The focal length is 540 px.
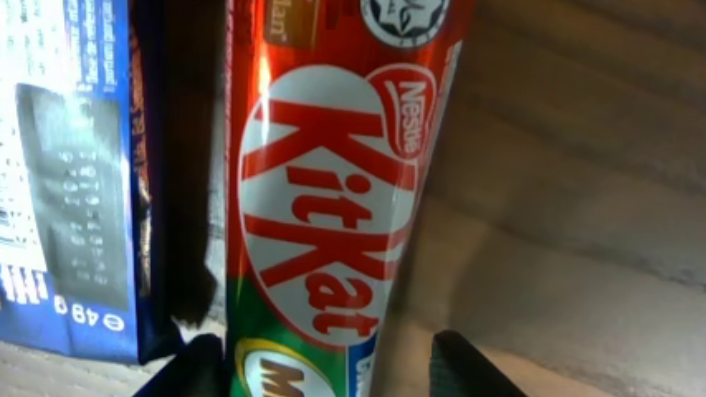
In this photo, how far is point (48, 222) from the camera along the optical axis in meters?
0.069

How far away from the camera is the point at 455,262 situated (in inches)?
3.73

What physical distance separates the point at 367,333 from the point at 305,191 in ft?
0.084

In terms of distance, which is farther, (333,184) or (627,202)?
(627,202)

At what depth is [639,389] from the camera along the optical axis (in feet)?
0.358

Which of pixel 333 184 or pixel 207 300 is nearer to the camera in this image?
pixel 333 184

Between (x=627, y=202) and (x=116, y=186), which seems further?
(x=627, y=202)

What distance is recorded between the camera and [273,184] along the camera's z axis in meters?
0.067

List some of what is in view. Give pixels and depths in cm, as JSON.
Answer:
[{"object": "KitKat bar", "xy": [326, 196], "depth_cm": 6.8}]

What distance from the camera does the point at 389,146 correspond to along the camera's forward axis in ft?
0.214

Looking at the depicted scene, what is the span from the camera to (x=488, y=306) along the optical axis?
3.93 inches

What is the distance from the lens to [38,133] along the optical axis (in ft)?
0.202

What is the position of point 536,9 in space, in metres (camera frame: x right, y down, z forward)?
(0.025, -0.026, 0.073)

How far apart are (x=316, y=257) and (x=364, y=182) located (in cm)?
1.3

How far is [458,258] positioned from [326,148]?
40 mm

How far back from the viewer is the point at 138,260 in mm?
73

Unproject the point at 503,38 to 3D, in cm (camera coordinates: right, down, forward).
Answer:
(2.1, -2.2, 7.5)

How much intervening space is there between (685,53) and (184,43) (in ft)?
0.230
